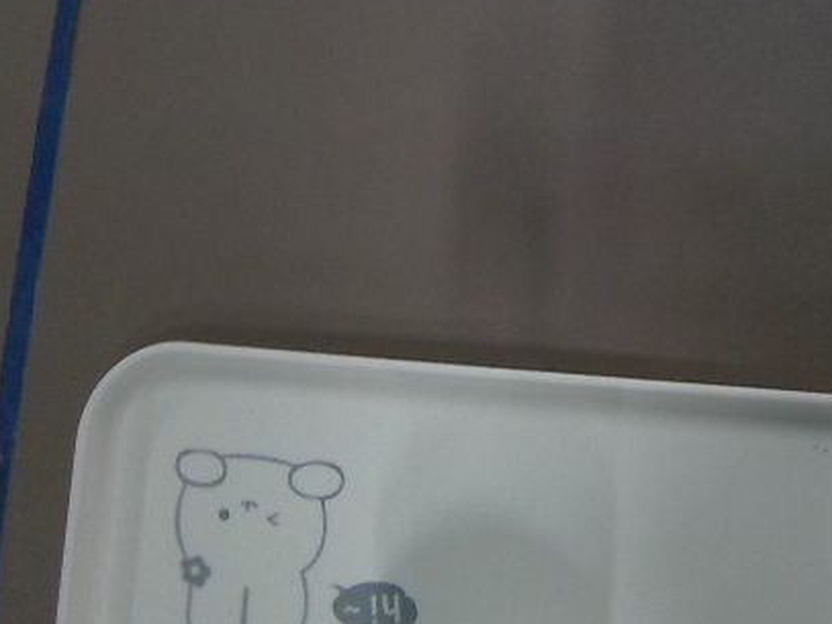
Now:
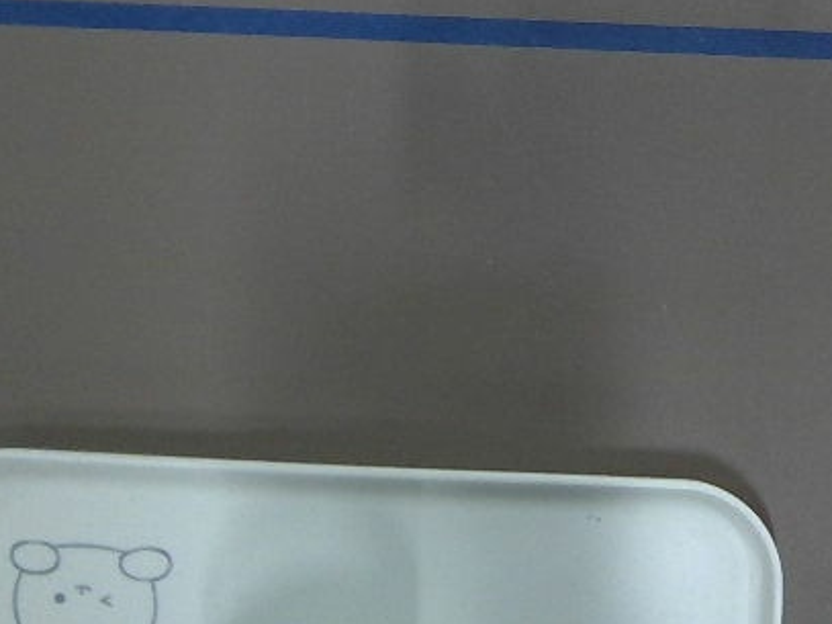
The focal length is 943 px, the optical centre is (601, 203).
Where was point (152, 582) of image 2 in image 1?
[322, 500]
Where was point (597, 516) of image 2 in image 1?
[824, 447]
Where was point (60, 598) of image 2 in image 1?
[224, 515]
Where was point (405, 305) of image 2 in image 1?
[608, 202]
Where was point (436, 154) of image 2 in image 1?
[646, 36]
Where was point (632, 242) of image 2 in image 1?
out of view
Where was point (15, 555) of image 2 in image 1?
[180, 465]
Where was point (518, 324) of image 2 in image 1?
[735, 225]
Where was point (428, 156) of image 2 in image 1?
[637, 38]
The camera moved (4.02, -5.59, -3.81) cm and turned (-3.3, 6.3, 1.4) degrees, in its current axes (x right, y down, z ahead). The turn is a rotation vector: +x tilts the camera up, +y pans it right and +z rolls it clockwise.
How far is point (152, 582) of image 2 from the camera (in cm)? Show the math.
In image 1: (322, 500)
Lens distortion: small
Corrected for the turn = (322, 500) rotated by (3.3, -6.3, -1.4) degrees = (218, 460)
Shift in y = 460 - 582 = -122 px
Pixels from centre = 460 - 203 = 257 px
Depth = (focal length * move down - pixels from centre * move ahead) / shift = (943 * (-5.59) - 257 * (-3.81)) / (-122) = (-5271.37 - (-979.17)) / (-122) = -4292.2 / (-122) = 35.2 cm
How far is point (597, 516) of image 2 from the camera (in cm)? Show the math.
In image 1: (824, 447)
Lens distortion: small
Corrected for the turn = (824, 447) rotated by (3.3, -6.3, -1.4) degrees = (720, 382)
Shift in y = 382 - 516 = -134 px
Pixels from centre = 382 - 203 = 179 px
Depth = (focal length * move down - pixels from centre * move ahead) / shift = (943 * (-5.59) - 179 * (-3.81)) / (-134) = (-5271.37 - (-681.99)) / (-134) = -4589.38 / (-134) = 34.2 cm
